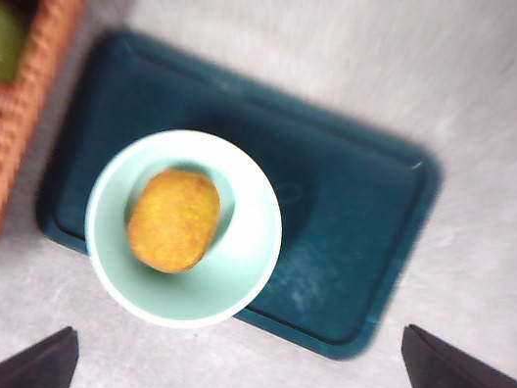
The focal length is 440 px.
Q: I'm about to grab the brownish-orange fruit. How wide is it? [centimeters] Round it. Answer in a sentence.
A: My estimate is 5 cm.
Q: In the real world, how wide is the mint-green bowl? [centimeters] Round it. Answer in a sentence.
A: I'd say 12 cm.
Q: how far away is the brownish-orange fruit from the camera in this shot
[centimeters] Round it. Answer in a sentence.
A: I'd say 28 cm.
